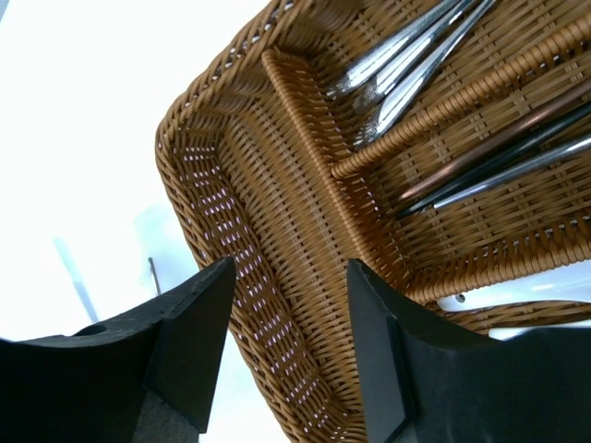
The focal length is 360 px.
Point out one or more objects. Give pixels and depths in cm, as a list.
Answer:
- tray [176,138]: 27.4 cm

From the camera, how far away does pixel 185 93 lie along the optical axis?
24.7cm

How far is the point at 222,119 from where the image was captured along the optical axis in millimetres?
289

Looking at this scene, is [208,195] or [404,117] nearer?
[404,117]

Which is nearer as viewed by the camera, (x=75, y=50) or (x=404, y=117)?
(x=404, y=117)

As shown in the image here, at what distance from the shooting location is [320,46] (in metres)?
0.245

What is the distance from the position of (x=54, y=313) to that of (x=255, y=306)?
447 millimetres

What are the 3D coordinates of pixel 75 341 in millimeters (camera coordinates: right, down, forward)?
(-40, 22, 63)

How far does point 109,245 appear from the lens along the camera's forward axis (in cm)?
44.3

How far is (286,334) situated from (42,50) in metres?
0.453

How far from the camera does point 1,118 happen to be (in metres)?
0.523

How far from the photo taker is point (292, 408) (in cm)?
26.9

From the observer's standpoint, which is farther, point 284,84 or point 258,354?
point 258,354

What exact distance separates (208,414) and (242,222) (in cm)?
20.0

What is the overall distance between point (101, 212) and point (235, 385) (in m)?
0.261

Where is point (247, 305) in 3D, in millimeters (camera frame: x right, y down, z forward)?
(-44, 67, 280)

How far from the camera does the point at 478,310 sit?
9.31 inches

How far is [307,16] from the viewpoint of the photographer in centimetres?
20.8
